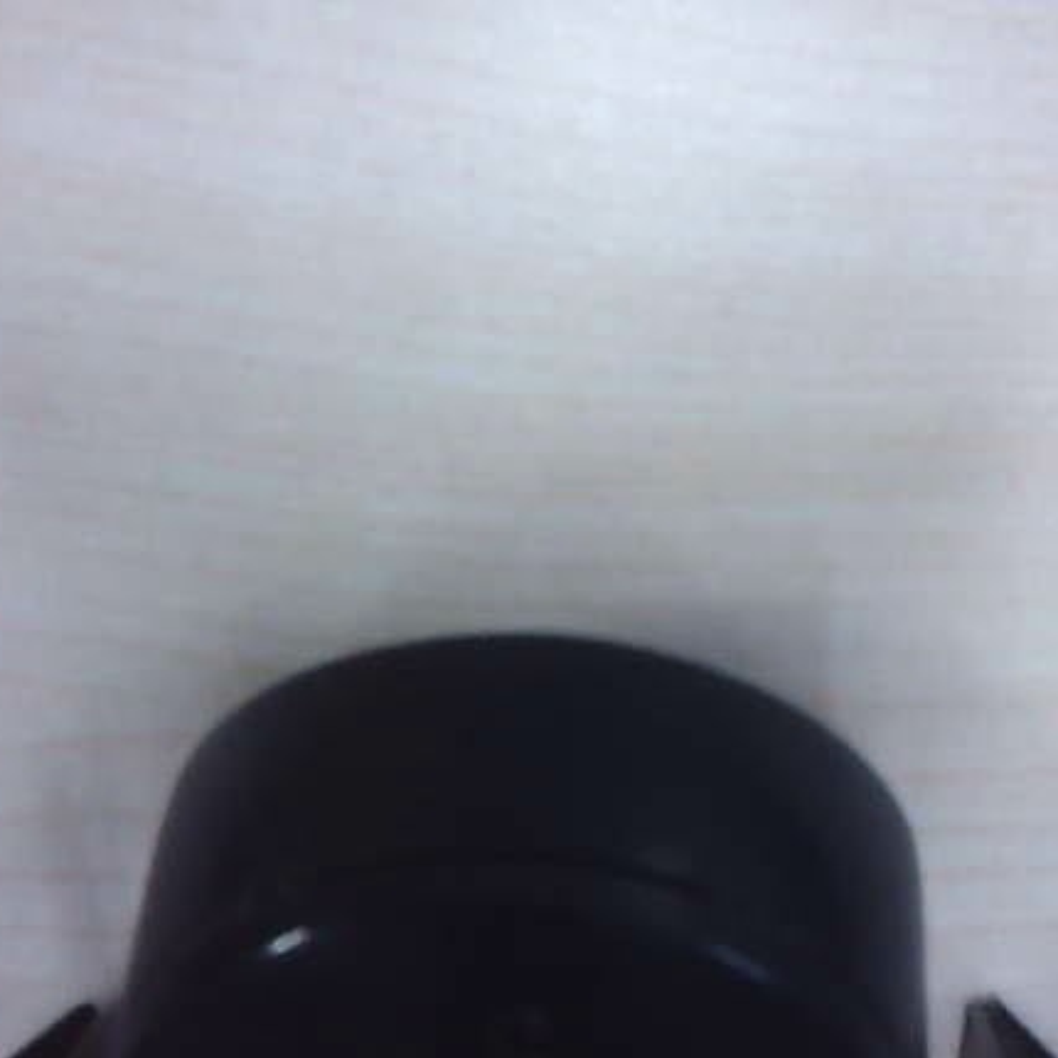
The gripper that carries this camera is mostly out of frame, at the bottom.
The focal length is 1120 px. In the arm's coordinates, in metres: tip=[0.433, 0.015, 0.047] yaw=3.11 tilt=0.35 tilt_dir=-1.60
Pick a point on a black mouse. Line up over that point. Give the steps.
Black mouse: pixel (535, 909)
Where the gripper would land: (553, 959)
Gap right in the image ≈ 0.002 m
Gap up in the image ≈ 0.022 m
Image right, in the arm's axes = (cos(yaw), sin(yaw)) = (cos(3.11), sin(3.11)) = (-1.000, 0.032)
Image up, in the arm's axes = (-sin(yaw), cos(yaw)) = (-0.032, -1.000)
Move = gap right * image right + gap up * image up = 0.002 * (-1.000, 0.032) + 0.022 * (-0.032, -1.000) = (-0.003, -0.022) m
Goal = tip + move = (0.433, 0.015) + (-0.003, -0.022) = (0.430, -0.007) m
Length of the move = sqrt((-0.003)^2 + (-0.022)^2) = 0.022 m
Already lined up (within 0.02 m)? 0.022 >= 0.02, so no
